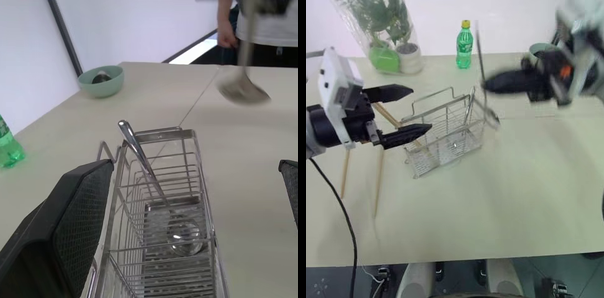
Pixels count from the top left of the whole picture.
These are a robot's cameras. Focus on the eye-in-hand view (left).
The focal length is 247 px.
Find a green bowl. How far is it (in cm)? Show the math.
Location: (104, 91)
Endpoints: (81, 86), (123, 78)
Size in pixels = √((123 − 81)² + (86 − 78)²) = 43 px
True size ≈ 12.0 cm
Depth = focal length × true size / size in pixels = 247 × 12.0 / 43 = 68.9 cm
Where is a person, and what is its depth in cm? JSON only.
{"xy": [286, 31], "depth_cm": 83.8}
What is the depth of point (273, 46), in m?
0.869
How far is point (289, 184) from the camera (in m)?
0.097
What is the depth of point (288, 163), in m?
0.098
